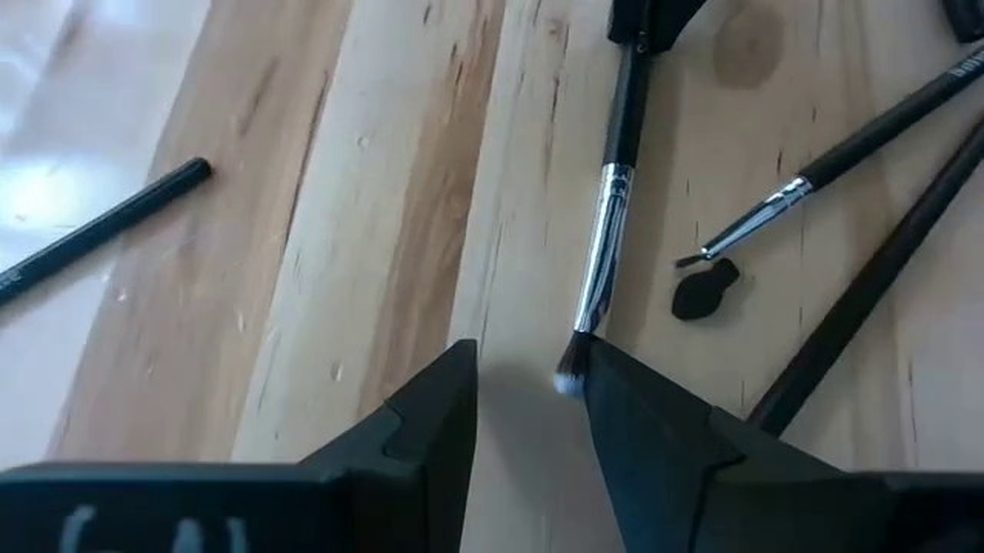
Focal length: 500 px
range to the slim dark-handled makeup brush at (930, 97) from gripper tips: 112 mm
